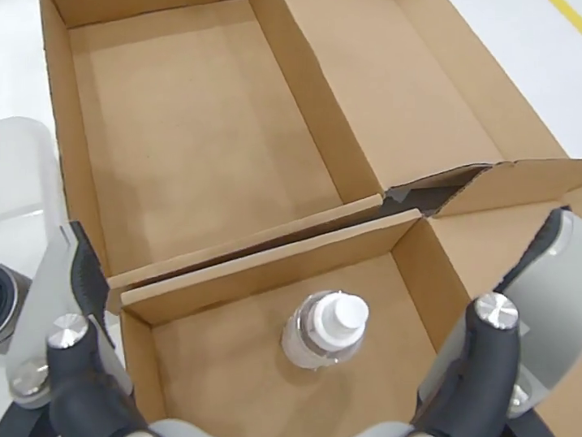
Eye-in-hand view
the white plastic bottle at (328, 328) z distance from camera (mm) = 185
